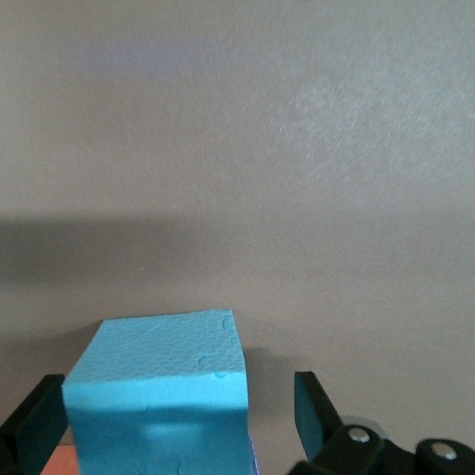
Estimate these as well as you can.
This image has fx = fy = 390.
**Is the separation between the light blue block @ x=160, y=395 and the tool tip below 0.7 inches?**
No

